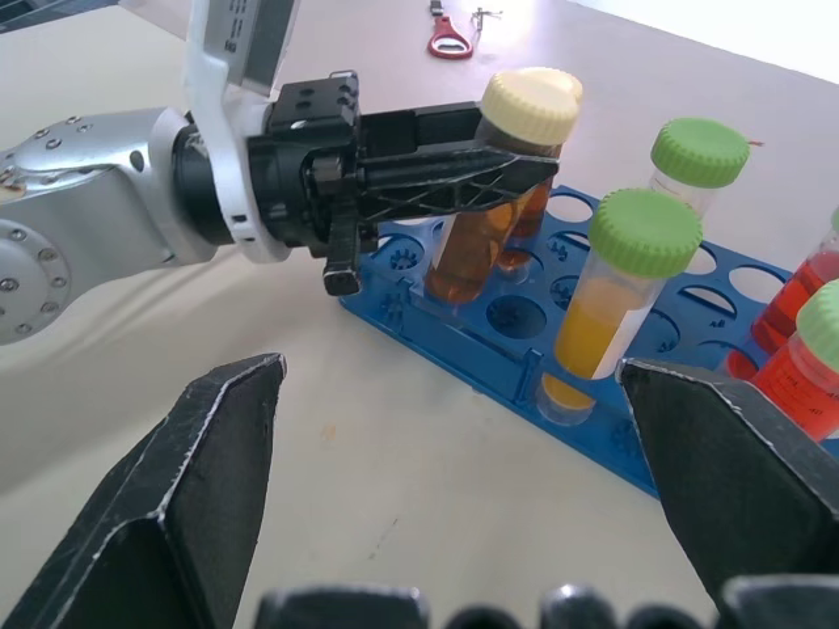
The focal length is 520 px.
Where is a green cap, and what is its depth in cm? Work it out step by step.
Pixel: (698, 151)
Edges: (658, 133), (739, 170)
Apparent size = √((739 - 658)² + (170 - 133)²) = 89 px
Real size ≈ 3.4 cm
Depth = focal length · real size / apparent size = 520 · 3.4 / 89 = 19.9 cm
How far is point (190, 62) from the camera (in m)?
0.163
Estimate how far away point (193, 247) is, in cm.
21.0
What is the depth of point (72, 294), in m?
0.202
